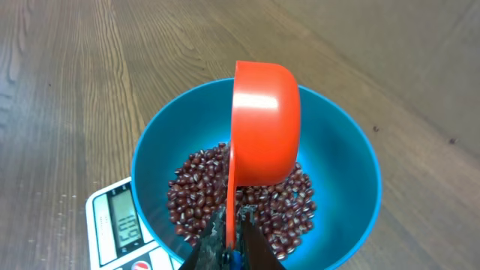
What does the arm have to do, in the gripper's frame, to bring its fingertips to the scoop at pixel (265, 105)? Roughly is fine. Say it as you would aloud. One centimetre to the right, four centimetres up, two centimetres forward.
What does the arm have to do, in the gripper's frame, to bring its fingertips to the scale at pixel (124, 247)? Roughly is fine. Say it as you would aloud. Ten centimetres to the left, ten centimetres down, seven centimetres forward.
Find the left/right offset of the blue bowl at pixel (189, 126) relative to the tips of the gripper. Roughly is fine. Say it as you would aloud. Five centimetres to the left.
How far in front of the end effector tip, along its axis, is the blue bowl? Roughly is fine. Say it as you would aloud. Thirteen centimetres.
